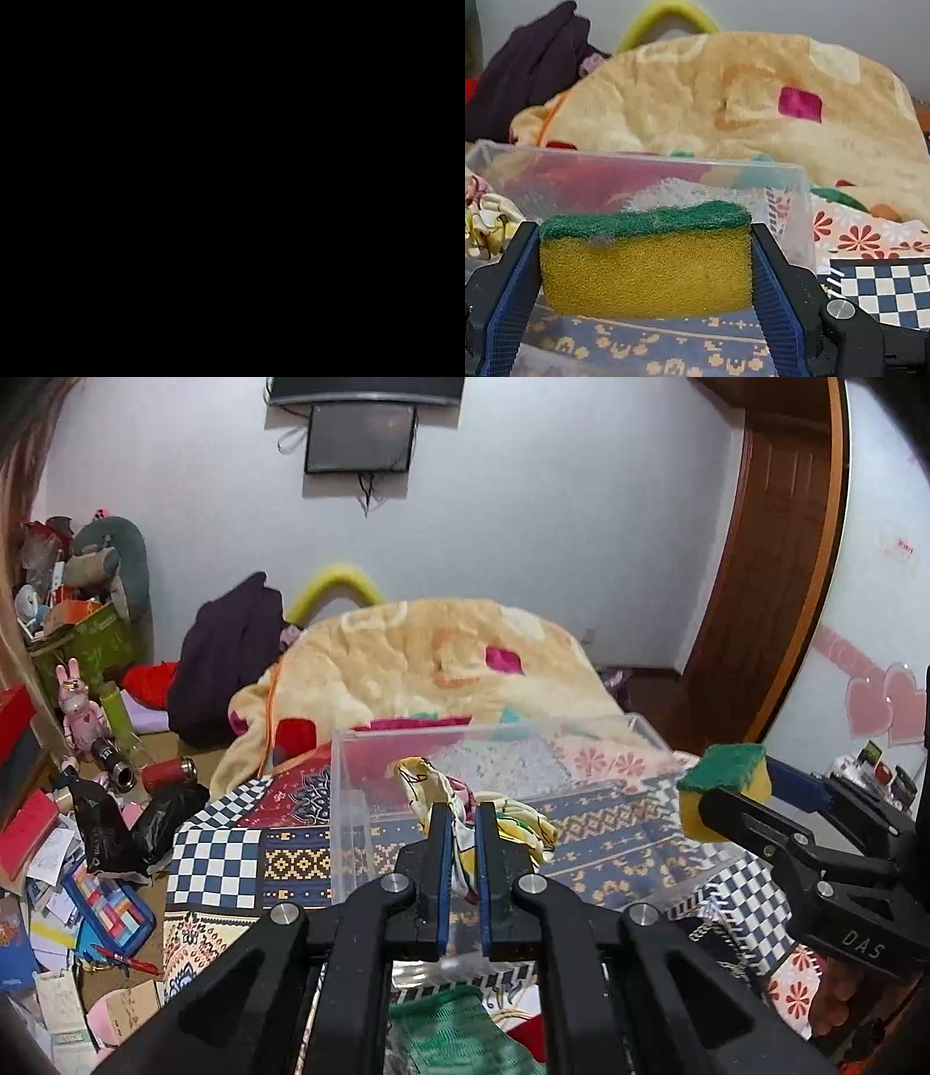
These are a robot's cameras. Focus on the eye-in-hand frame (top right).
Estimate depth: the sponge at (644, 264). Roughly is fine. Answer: Looks like 11 centimetres.
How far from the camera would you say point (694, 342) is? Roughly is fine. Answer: Estimated at 24 centimetres.
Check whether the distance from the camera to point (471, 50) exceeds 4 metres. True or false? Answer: false
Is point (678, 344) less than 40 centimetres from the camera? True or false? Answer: true
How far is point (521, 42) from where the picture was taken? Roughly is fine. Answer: Roughly 86 centimetres.
